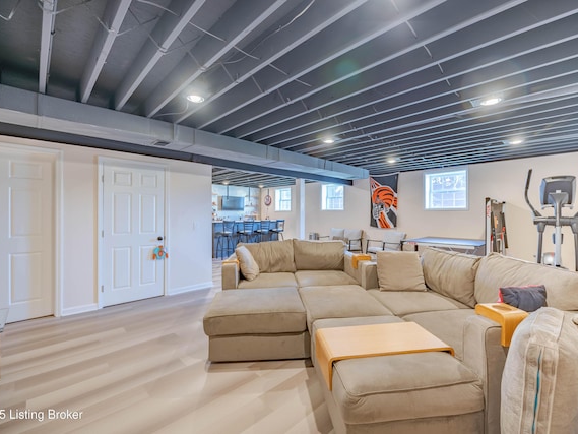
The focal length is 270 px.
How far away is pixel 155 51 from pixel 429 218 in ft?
21.5

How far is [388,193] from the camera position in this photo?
734cm

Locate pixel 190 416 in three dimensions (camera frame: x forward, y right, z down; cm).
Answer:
(173, -62, 126)

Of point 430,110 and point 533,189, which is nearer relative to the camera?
point 430,110

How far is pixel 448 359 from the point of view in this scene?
1427mm

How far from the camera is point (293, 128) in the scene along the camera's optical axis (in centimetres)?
378

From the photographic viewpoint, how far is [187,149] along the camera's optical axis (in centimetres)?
415

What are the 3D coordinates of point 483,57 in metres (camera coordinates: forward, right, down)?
(2.12, 1.54, -1.26)

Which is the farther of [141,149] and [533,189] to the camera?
[533,189]

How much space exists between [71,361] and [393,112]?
4115mm

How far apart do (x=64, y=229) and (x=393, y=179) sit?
6.89m

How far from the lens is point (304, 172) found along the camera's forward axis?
6.44 m

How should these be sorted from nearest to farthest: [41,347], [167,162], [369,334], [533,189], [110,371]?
[369,334], [110,371], [41,347], [167,162], [533,189]

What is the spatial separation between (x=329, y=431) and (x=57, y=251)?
144 inches

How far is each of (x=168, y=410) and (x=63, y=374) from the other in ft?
3.53

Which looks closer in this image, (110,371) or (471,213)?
(110,371)

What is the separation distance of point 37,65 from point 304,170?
13.8ft

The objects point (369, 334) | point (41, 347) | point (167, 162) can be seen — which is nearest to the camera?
point (369, 334)

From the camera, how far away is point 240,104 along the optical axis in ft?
9.56

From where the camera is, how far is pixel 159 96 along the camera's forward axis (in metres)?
2.84

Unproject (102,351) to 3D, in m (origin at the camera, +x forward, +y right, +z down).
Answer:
(2.56, -1.74, 1.25)

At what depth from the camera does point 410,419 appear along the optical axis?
48.7 inches

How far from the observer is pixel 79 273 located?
3565mm
